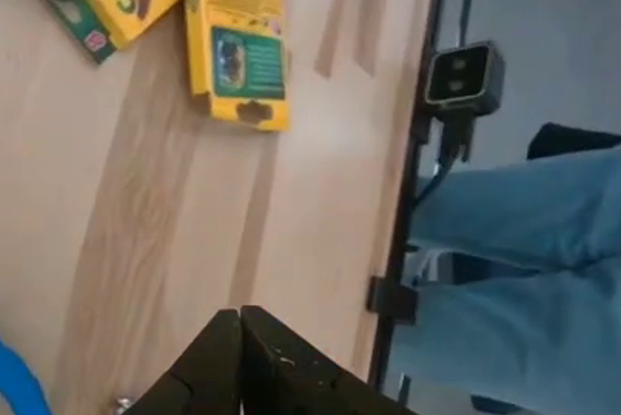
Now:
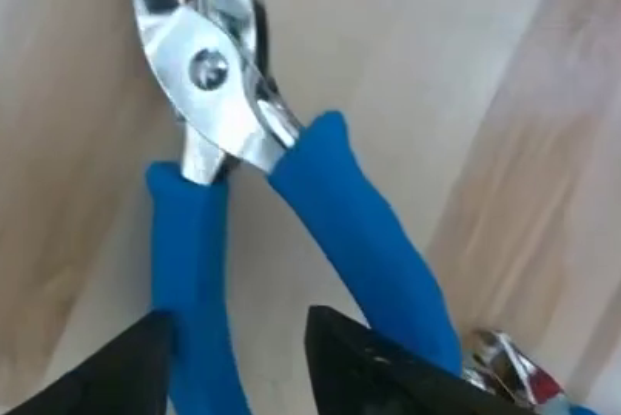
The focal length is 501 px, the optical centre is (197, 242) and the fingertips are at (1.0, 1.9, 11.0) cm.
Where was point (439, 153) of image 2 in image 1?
[51, 282]
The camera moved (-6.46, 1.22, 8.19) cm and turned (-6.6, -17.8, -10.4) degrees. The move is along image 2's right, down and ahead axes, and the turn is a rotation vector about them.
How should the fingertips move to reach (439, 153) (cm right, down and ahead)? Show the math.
Match in image 1: (51, 282)
Lens distortion: small
Corrected for the turn = (51, 282) rotated by (6.6, 17.8, 10.4) degrees = (211, 212)
Shift in x = 211 - 439 = -228 px
Pixels from centre = 211 - 197 = 14 px
Depth = (focal length * move right - pixels from centre * move ahead) / shift = (501 * (-6.46) - 14 * 8.19) / (-228) = (-3236.46 - 114.66) / (-228) = -3351.12 / (-228) = 14.7 cm
Right of the camera = (x - centre x) * depth / focal length = (439 - 197) * 14.7 / 501 = 7.1 cm
Down from the camera = (y - centre y) * depth / focal length = (153 - 242) * 14.7 / 501 = -2.6 cm
Offset = (right, down, depth) - fingertips = (7.1, -2.6, 14.7) - (1.0, 1.9, 11.0) = (6.1, -4.5, 3.7) cm
Between the fingers? no
